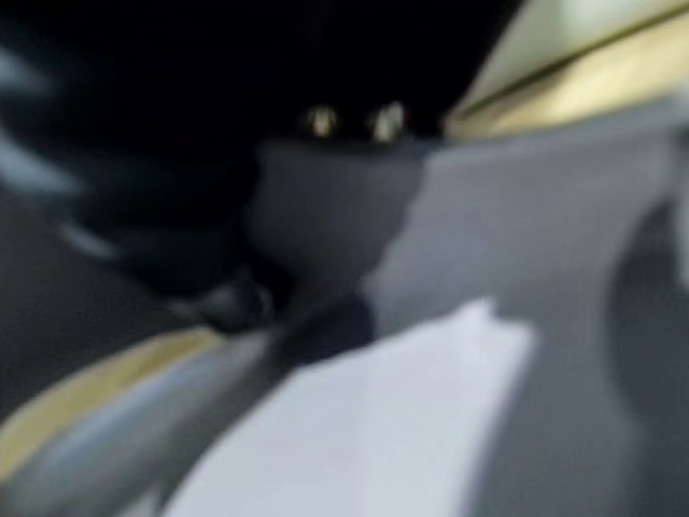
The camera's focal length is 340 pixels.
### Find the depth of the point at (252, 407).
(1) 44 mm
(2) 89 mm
2

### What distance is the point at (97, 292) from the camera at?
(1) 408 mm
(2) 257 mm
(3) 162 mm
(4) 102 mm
4

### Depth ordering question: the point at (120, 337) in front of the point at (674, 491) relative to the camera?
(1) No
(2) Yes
1

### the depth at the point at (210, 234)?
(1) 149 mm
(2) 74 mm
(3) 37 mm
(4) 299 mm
2

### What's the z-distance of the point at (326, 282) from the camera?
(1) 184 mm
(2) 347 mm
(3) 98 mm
3

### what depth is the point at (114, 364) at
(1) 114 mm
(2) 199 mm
1

